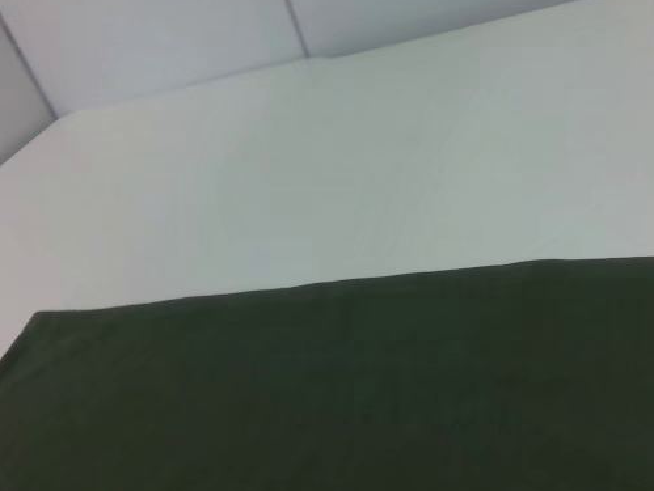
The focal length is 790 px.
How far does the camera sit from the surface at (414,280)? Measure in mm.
479

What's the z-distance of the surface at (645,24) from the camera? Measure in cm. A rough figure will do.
68

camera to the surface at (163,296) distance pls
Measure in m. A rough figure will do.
0.58

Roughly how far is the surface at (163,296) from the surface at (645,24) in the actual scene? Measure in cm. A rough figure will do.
46

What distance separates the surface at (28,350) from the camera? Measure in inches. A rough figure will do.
23

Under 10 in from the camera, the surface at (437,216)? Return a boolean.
False

